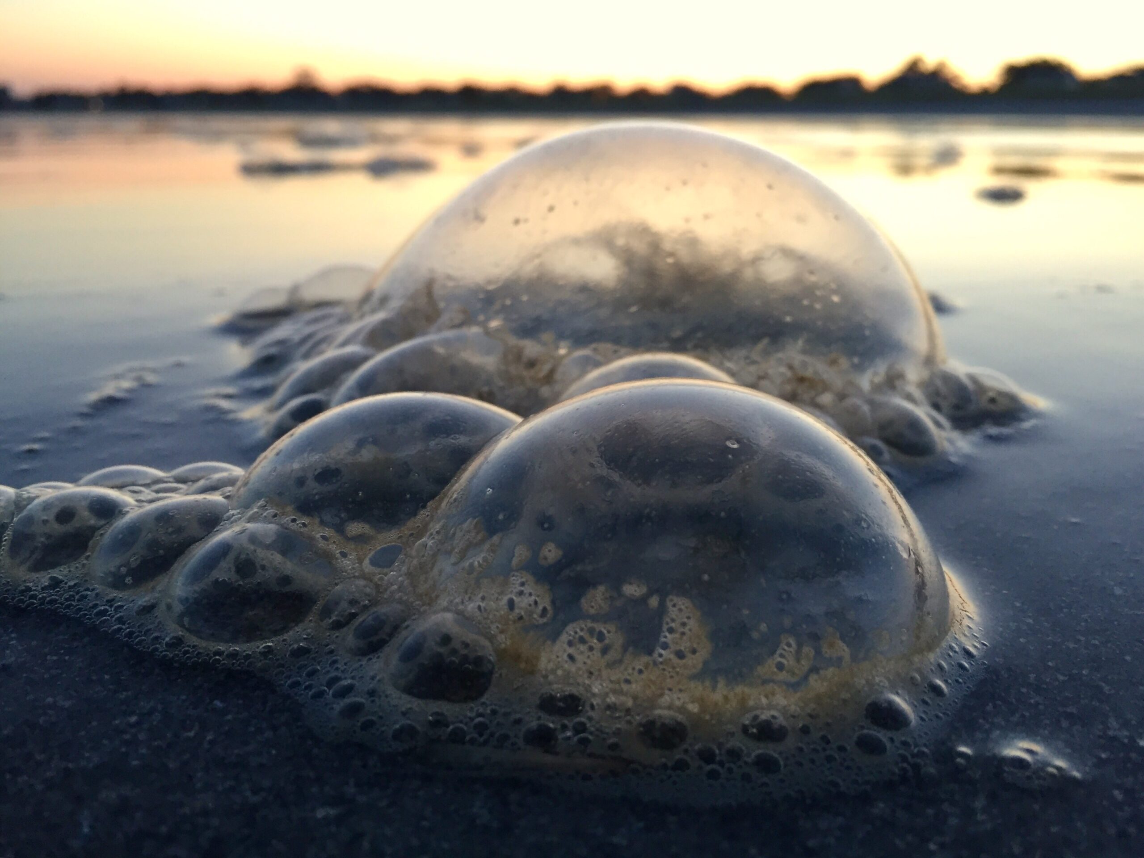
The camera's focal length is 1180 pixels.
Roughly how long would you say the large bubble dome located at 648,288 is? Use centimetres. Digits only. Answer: 10.0
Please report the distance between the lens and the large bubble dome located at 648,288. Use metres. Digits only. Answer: 0.152
